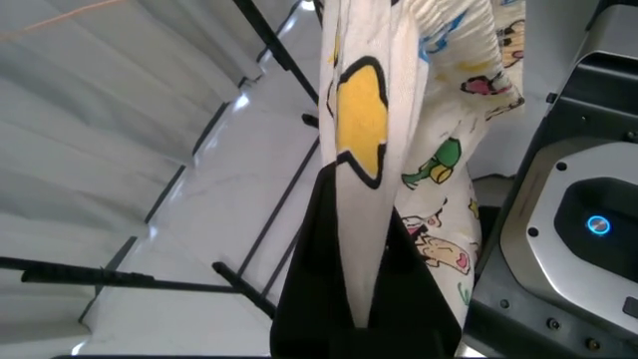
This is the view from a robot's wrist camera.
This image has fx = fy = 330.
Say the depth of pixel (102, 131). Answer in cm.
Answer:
The depth is 126.4 cm.
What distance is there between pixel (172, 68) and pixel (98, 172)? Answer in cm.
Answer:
roughly 54.3 cm
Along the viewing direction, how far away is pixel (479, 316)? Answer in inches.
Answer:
Maybe 10.4 in.
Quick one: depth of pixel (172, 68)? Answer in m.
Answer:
It's about 1.397 m away.
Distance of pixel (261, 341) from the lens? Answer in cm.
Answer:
Somewhere near 115.5 cm.
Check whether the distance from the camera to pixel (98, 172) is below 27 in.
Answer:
No.
